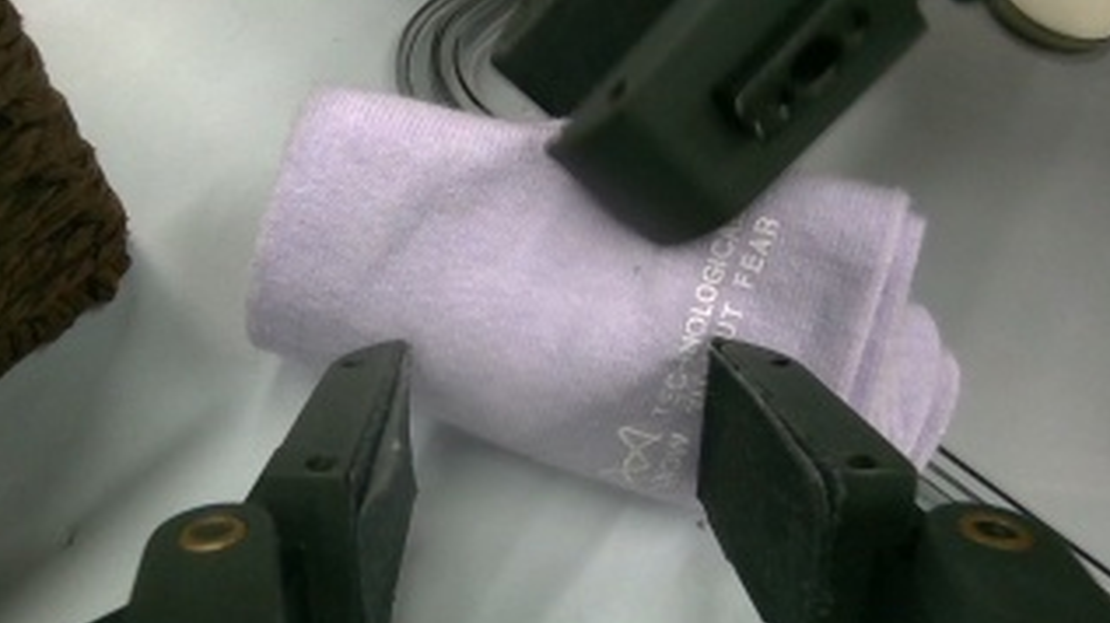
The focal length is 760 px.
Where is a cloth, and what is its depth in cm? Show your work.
Pixel: (498, 264)
Edges: (261, 249), (956, 379)
Size in pixels = sqrt((956 - 261)**2 + (379 - 249)**2) = 707 px
Real size ~ 9.0 cm
Depth = focal length * real size / size in pixels = 760 * 9.0 / 707 = 9.7 cm
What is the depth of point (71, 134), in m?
0.098
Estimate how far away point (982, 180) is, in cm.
16.2
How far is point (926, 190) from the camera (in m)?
0.159
